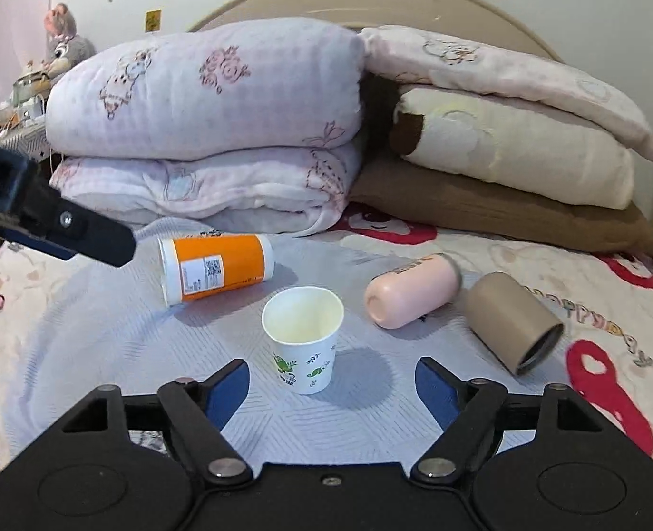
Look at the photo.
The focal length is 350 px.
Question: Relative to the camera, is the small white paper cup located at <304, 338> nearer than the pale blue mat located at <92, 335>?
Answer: Yes

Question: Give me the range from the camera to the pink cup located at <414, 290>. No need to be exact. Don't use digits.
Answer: Three hundred sixty-eight millimetres

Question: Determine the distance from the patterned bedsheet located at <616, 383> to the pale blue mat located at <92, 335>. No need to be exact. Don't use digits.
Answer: Six hundred sixty-eight millimetres

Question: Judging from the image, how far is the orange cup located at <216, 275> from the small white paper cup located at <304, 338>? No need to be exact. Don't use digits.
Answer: One hundred fifty-seven millimetres

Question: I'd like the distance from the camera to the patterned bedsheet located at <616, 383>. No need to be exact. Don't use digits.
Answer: Three hundred thirty-three millimetres

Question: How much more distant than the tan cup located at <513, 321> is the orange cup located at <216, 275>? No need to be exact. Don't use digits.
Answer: Seventy millimetres

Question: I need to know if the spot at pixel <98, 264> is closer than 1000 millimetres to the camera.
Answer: Yes

